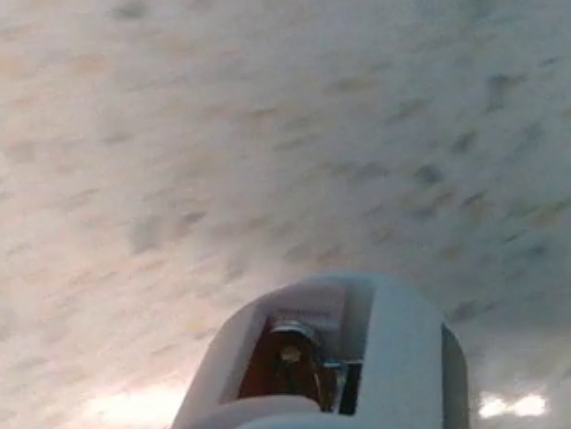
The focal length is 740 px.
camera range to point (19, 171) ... 12.6 centimeters
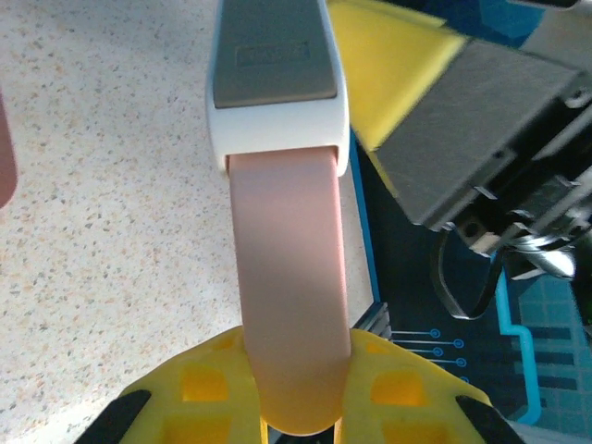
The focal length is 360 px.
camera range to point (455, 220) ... 13.6 centimeters
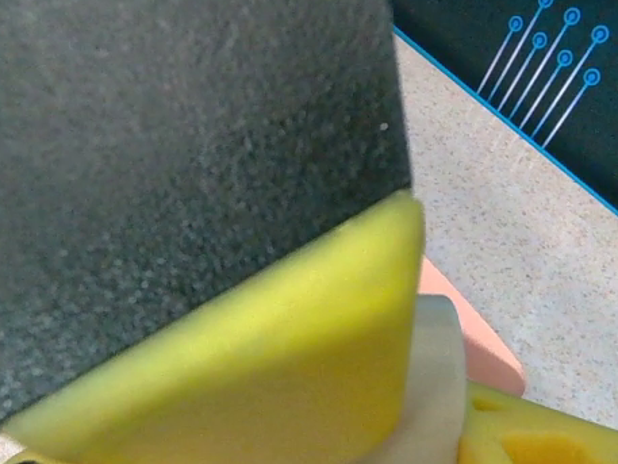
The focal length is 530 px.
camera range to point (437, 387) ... 6.8 centimeters
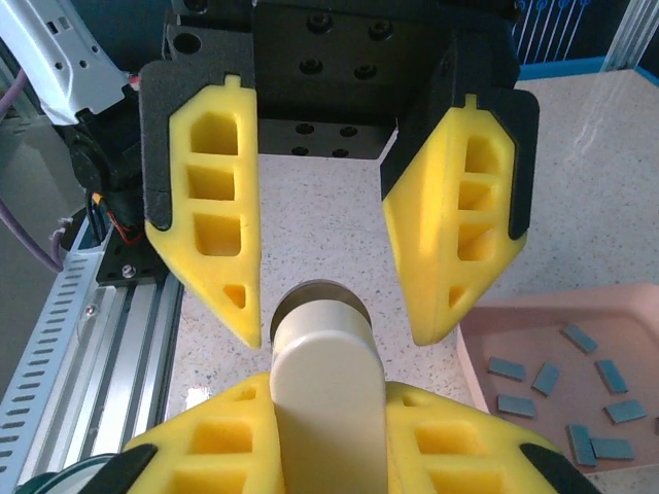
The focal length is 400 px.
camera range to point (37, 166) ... 57.6 centimeters
